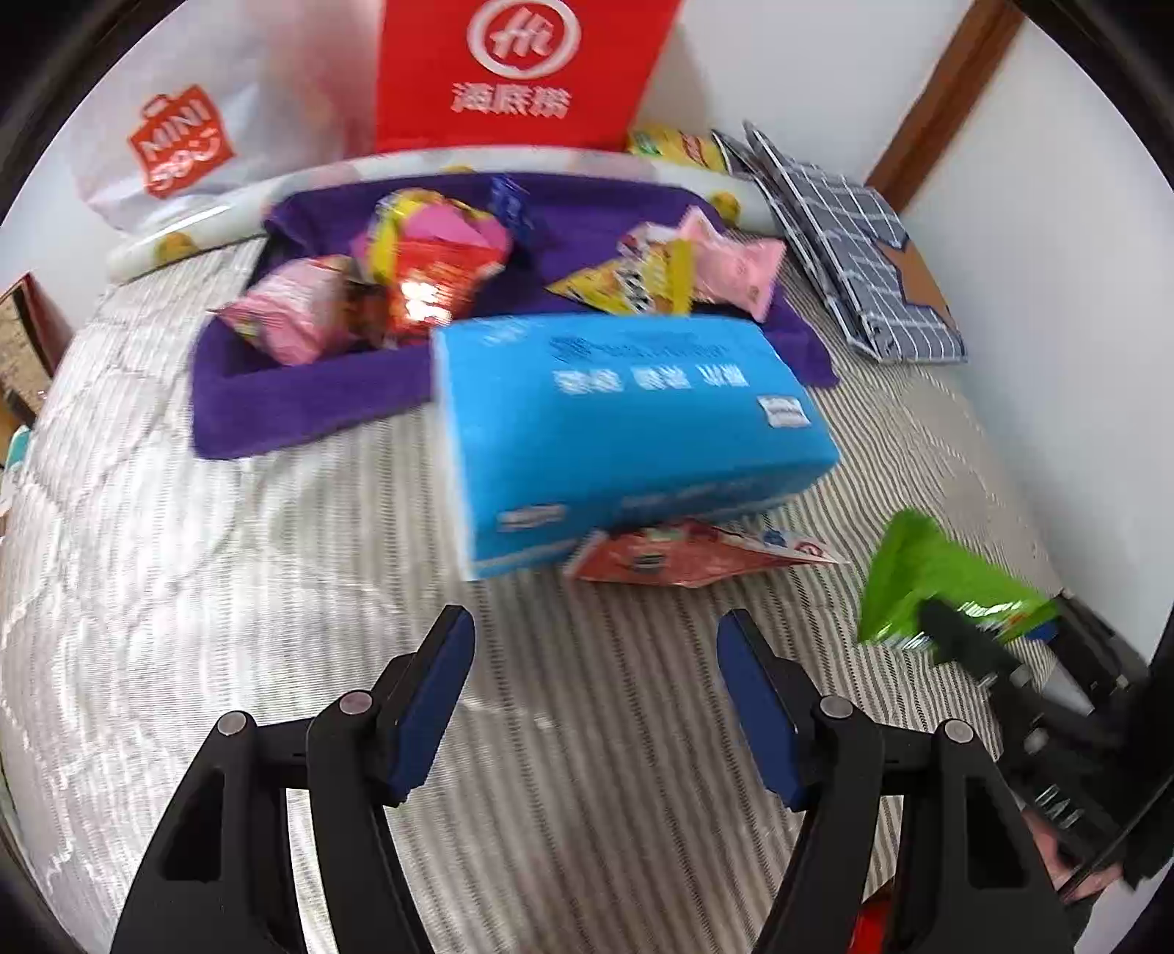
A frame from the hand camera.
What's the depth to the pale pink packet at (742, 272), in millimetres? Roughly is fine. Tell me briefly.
239 millimetres from the camera.
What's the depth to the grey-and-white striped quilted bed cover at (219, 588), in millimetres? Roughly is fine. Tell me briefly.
137 millimetres from the camera.
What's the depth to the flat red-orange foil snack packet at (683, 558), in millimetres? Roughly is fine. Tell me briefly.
168 millimetres from the camera.
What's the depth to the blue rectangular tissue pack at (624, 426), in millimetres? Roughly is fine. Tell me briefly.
146 millimetres from the camera.
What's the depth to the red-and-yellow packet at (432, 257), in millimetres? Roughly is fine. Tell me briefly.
184 millimetres from the camera.
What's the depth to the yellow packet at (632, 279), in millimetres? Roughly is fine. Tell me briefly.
225 millimetres from the camera.
